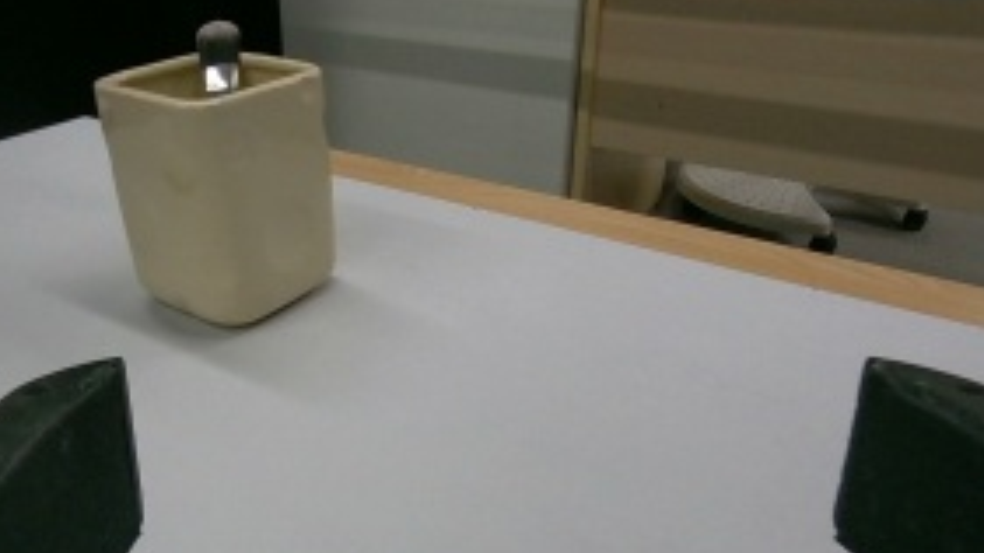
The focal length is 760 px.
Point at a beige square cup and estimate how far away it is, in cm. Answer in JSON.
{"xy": [222, 166], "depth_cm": 30.7}
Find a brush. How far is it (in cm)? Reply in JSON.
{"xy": [215, 40], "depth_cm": 34.9}
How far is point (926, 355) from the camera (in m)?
0.327
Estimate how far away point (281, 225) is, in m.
0.341
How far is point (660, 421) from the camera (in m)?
0.291
